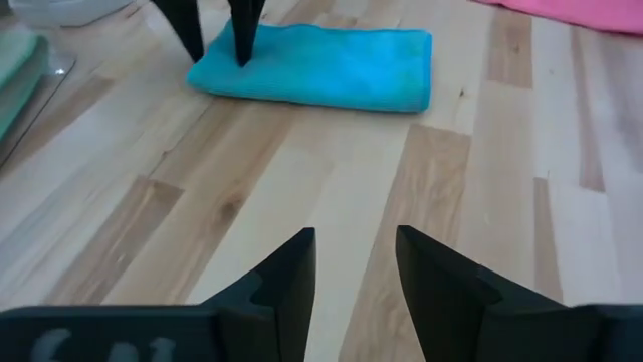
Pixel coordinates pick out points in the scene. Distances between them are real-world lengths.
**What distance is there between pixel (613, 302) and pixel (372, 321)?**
I get 129 millimeters.

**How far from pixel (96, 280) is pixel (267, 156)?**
Looks like 129 millimeters.

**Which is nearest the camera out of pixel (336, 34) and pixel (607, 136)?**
Pretty sure it's pixel (607, 136).

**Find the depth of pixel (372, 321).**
About 170 millimeters from the camera.

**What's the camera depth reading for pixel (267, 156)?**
It's 239 millimeters away.

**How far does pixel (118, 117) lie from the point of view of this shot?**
The camera is 271 millimeters from pixel (118, 117).

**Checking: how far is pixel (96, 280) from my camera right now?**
About 188 millimeters.

